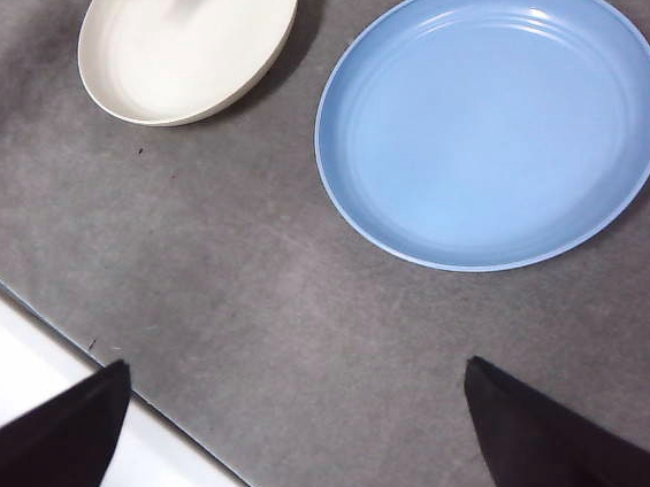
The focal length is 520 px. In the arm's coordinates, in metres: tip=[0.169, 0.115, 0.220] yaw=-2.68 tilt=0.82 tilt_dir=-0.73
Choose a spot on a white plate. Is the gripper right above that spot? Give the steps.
White plate: at (175, 46)
Going straight down, the gripper lands at: (423, 425)
Error right in the image ≈ -0.179 m
Error up in the image ≈ 0.306 m
Image right, in the arm's axes = (cos(yaw), sin(yaw)) = (cos(-2.68), sin(-2.68)) = (-0.895, -0.445)
Image up, in the arm's axes = (-sin(yaw), cos(yaw)) = (0.445, -0.895)
Move = error right · image right + error up · image up = -0.179 · (-0.895, -0.445) + 0.306 · (0.445, -0.895) = (0.296, -0.194) m
Target = tip + move = (0.169, 0.115) + (0.296, -0.194) = (0.465, -0.079) m
Distance to move = √(0.296² + (-0.194)²) = 0.354 m
Lined up (within 0.02 m)? 0.354 ≥ 0.02, so no
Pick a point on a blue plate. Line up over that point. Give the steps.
Blue plate: at (487, 132)
Going straight down, the gripper lands at: (423, 425)
Error right in the image ≈ 0.055 m
Error up in the image ≈ 0.178 m
Image right, in the arm's axes = (cos(yaw), sin(yaw)) = (cos(-2.68), sin(-2.68)) = (-0.895, -0.445)
Image up, in the arm's axes = (-sin(yaw), cos(yaw)) = (0.445, -0.895)
Move = error right · image right + error up · image up = 0.055 · (-0.895, -0.445) + 0.178 · (0.445, -0.895) = (0.030, -0.184) m
Target = tip + move = (0.169, 0.115) + (0.030, -0.184) = (0.199, -0.069) m
Distance to move = √(0.030² + (-0.184)²) = 0.186 m
Lined up already (within 0.02 m)? 0.186 ≥ 0.02, so no
